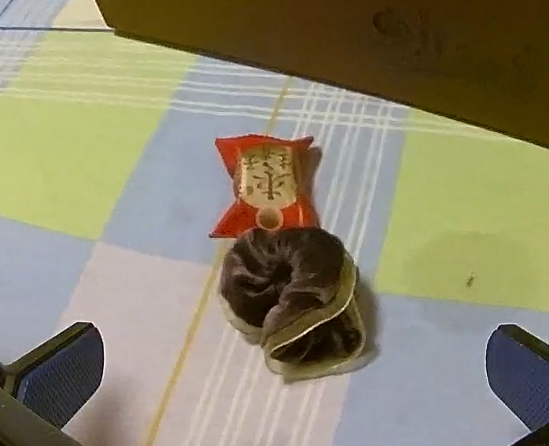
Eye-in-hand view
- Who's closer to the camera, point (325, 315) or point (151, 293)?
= point (325, 315)
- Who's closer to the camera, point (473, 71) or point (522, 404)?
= point (522, 404)
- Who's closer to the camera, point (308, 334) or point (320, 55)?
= point (308, 334)
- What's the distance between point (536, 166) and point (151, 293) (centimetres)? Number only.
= 20.7
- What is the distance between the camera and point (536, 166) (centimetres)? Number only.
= 28.5
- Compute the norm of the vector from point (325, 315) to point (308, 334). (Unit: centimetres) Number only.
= 1.3
